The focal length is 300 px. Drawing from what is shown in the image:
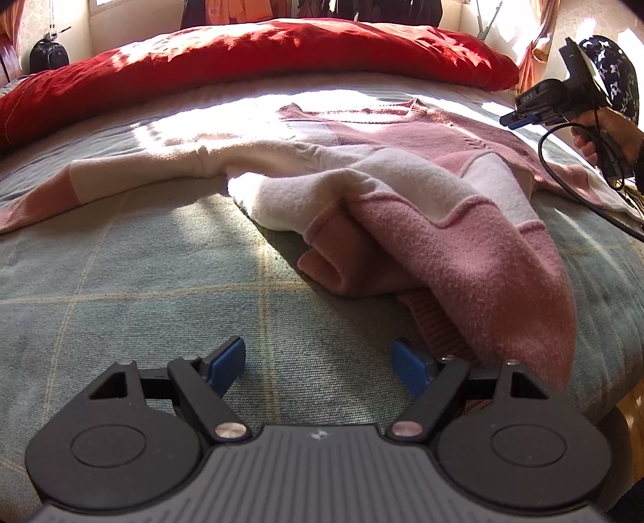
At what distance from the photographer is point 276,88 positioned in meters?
0.526

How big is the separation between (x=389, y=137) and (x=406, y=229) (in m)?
0.241

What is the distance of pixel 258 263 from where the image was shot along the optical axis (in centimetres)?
21.1

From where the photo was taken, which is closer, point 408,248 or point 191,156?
point 408,248

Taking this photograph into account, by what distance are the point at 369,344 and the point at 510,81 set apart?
106.9 centimetres

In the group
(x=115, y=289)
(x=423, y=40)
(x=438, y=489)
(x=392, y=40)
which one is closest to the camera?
(x=438, y=489)

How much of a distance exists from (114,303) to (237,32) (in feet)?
2.415

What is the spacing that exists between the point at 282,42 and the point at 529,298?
2.378 ft

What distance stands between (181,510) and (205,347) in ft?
0.454

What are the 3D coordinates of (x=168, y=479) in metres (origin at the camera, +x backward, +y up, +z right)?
(-0.041, -0.039, -0.028)

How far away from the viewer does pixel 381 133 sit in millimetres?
351

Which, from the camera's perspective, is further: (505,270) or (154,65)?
(154,65)

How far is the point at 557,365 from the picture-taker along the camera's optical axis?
10.7 centimetres

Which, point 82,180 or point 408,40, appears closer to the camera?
point 82,180

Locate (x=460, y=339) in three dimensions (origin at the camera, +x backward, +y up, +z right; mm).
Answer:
(-155, -39, 81)

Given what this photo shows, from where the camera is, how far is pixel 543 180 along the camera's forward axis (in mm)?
300

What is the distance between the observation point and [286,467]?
4.9 cm

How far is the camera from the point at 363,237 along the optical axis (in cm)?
18.0

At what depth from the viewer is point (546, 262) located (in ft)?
0.448

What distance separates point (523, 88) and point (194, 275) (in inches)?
90.76

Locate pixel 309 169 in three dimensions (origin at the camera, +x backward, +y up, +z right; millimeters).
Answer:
(-234, 83, -7)

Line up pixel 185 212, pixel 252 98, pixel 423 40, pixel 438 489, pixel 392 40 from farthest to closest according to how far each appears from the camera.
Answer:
pixel 423 40
pixel 392 40
pixel 252 98
pixel 185 212
pixel 438 489

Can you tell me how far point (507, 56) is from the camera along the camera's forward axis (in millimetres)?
680
